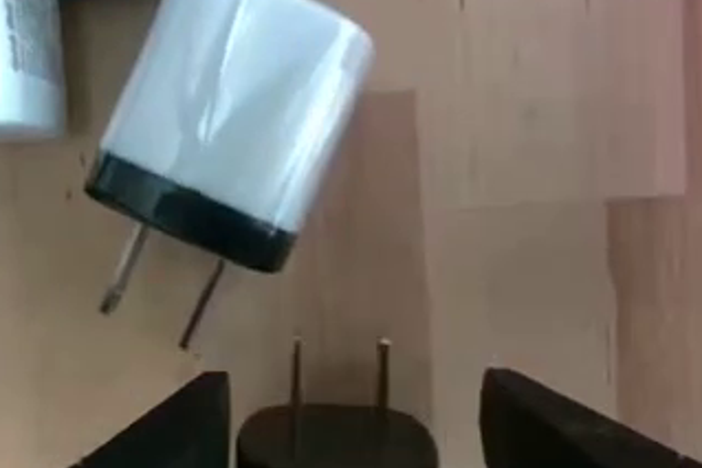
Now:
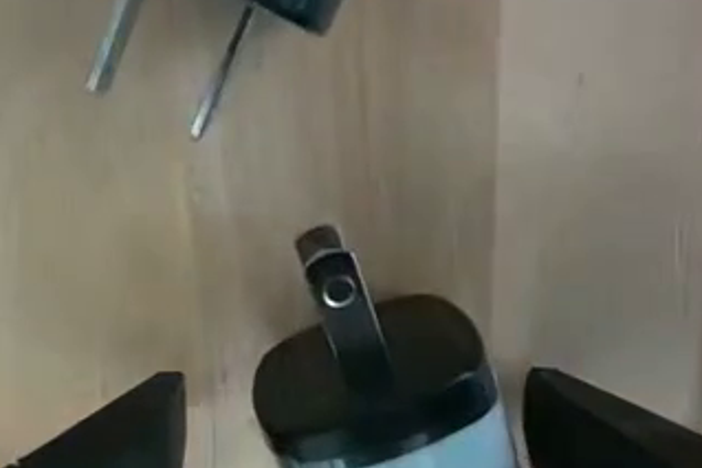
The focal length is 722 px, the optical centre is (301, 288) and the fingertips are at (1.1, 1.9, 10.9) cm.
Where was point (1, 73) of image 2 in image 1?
[29, 297]
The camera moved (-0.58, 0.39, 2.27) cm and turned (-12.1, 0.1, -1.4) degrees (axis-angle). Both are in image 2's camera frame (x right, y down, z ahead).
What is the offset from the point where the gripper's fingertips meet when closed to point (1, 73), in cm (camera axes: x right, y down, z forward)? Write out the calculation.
Same point in image 1: (29, 297)
Lens distortion: small
Corrected for the turn = (29, 297) rotated by (12.1, -0.1, 1.4) degrees = (24, 136)
Disparity in y = 136 - 73 = 63 px
Pixels from centre = 136 - 288 = -152 px
Depth = (focal length * move down - pixels from centre * move ahead) / disparity = (722 * 0.39 - (-152) * 2.27) / 63 = (281.58 - (-345.04)) / 63 = 626.62 / 63 = 9.9 cm
Right of the camera = (x - centre x) * depth / focal length = (1 - 301) * 9.9 / 722 = -4.1 cm
Down from the camera = (y - centre y) * depth / focal length = (73 - 288) * 9.9 / 722 = -2.9 cm
Offset = (right, down, depth) - fingertips = (-4.1, -2.9, 9.9) - (1.1, 1.9, 10.9) = (-5.2, -4.8, -1.0) cm
Between the fingers? no
